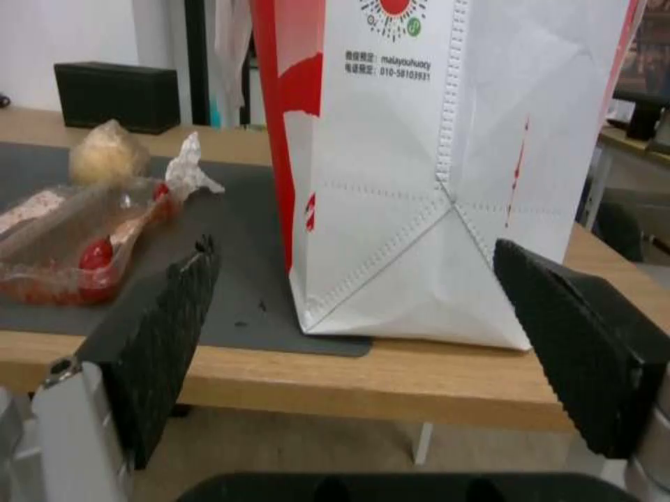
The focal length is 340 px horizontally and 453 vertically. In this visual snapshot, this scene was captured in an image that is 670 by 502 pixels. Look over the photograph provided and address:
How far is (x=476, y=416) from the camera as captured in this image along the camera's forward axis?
0.870 ft

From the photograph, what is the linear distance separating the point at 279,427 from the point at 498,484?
1.275 metres

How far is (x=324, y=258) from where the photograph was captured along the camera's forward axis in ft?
0.880

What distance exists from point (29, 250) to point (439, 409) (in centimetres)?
36.1

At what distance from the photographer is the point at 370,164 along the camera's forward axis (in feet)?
0.801

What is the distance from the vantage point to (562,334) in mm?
91

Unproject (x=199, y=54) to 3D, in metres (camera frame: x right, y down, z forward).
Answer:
(-0.375, -0.409, 0.935)

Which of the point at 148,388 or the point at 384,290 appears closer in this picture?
the point at 148,388

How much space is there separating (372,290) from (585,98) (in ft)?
0.583

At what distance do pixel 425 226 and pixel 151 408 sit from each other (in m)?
0.211

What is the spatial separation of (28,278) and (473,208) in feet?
1.132

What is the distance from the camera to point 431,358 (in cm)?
28.6

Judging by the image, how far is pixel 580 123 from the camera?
9.12 inches

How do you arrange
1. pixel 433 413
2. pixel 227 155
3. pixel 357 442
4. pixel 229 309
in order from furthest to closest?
pixel 357 442
pixel 227 155
pixel 229 309
pixel 433 413

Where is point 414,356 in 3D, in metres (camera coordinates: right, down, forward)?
(0.067, 0.067, 0.287)

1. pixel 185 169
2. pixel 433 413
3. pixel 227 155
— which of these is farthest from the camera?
pixel 227 155

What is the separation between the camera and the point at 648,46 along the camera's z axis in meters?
1.092

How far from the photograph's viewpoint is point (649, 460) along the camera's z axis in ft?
0.232

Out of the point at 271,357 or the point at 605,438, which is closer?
the point at 605,438

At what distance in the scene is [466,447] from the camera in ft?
3.994

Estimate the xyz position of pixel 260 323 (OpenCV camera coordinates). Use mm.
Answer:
(-65, 47, 297)

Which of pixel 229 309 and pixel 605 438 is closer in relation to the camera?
pixel 605 438

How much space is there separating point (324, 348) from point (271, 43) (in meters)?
0.188
